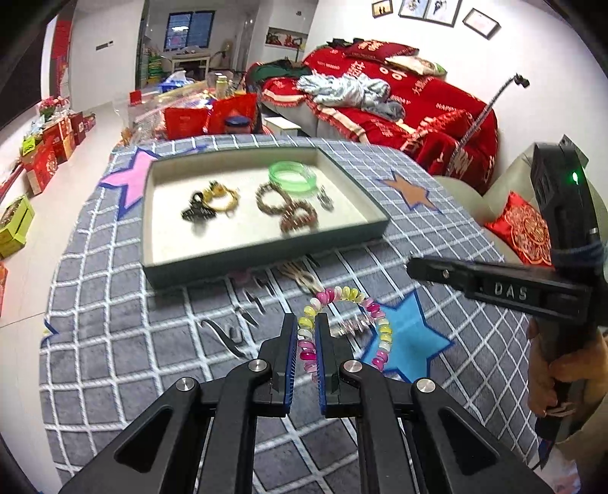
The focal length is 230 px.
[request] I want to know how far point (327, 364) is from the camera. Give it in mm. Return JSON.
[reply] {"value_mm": 76}
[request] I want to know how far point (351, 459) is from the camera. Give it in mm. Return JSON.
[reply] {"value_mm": 131}
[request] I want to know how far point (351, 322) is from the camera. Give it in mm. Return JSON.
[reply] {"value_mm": 215}
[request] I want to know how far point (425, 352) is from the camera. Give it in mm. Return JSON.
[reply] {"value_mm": 209}
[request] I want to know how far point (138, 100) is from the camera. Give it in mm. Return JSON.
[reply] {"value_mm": 532}
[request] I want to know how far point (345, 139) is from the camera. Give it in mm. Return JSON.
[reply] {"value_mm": 1282}
